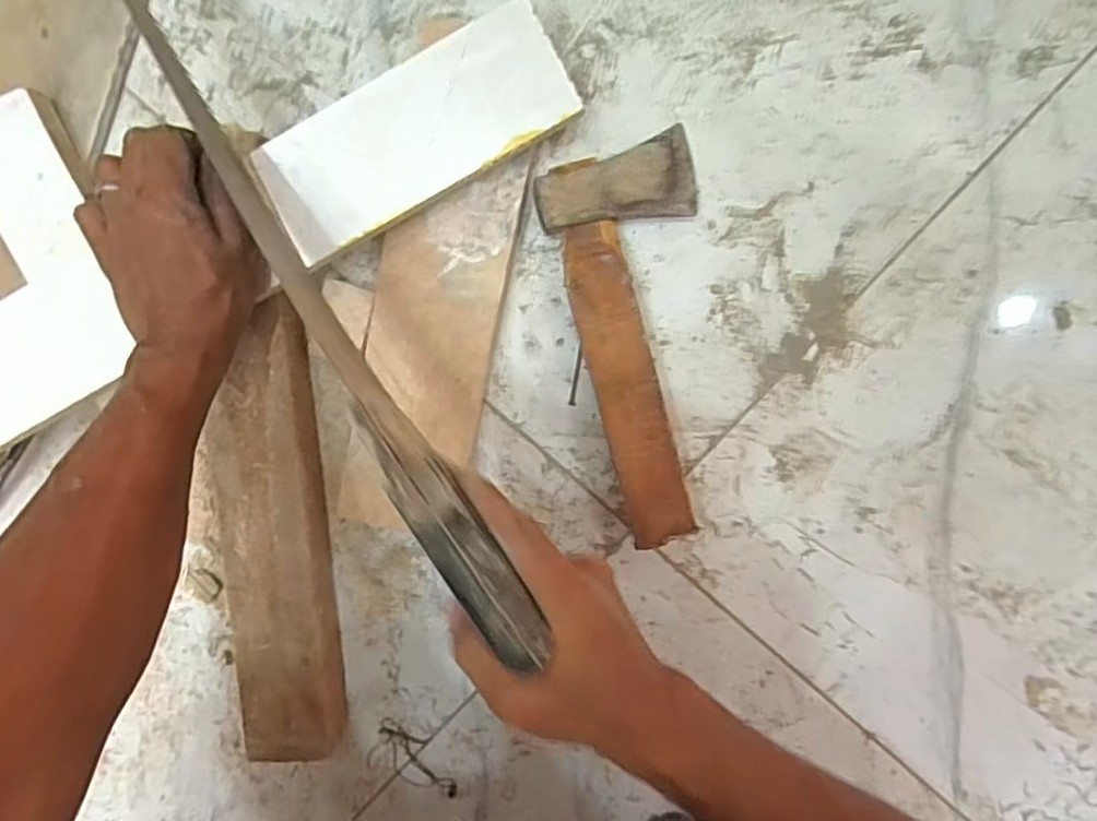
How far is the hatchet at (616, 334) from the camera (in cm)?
41.7
